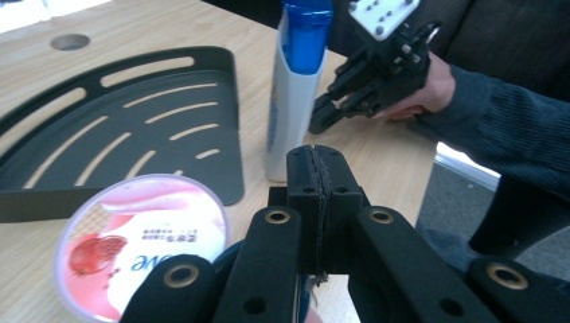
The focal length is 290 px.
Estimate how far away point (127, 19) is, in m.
0.483
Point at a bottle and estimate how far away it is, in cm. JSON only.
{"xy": [307, 14], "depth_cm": 17.7}
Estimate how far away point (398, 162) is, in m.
0.343
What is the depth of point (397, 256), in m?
0.060
